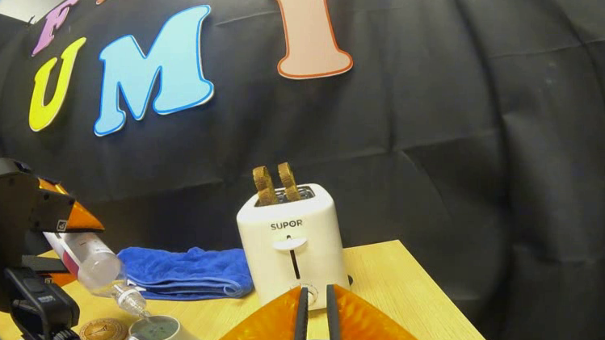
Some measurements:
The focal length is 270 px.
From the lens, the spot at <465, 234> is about 425 mm away.
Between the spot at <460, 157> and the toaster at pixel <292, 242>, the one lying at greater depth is the spot at <460, 157>.
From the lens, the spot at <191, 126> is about 493 mm away.
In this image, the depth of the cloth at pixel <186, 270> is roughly 401 mm.
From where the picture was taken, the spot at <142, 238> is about 519 mm away.
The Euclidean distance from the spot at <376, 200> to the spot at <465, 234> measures 207 mm.
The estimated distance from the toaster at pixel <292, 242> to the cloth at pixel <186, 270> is 264 mm.
